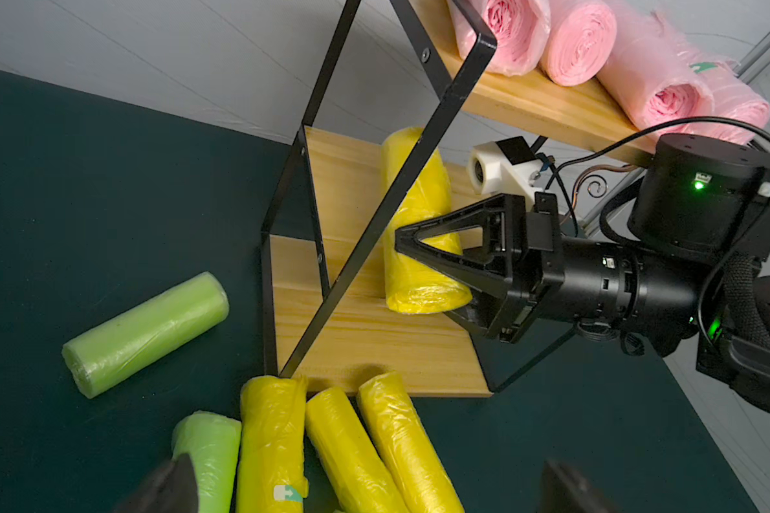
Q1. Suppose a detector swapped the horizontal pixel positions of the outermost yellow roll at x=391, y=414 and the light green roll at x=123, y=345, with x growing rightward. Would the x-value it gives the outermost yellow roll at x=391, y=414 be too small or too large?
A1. Too small

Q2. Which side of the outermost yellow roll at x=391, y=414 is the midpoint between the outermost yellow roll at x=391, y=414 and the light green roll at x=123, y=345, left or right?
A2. Left

